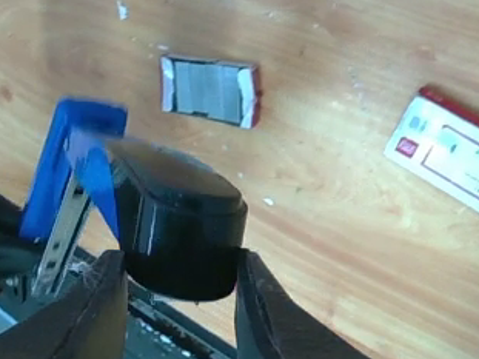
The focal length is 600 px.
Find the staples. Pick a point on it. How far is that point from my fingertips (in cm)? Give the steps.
Where the fingertips would meet: pixel (181, 263), depth ~ 14.9 cm
Staples: pixel (210, 90), depth ~ 38.4 cm
Ahead = object depth - fingertip depth = 38.4 - 14.9 = 23.5 cm
Right of the fingertips ~ 0.8 cm
Down from the fingertips ~ -8.0 cm
Distance = sqrt(ahead**2 + right**2 + down**2) = sqrt(23.5**2 + 0.8**2 + (-8.0)**2) = 24.8 cm
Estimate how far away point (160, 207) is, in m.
0.14
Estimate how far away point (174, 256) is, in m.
0.14
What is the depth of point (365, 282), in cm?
37.4
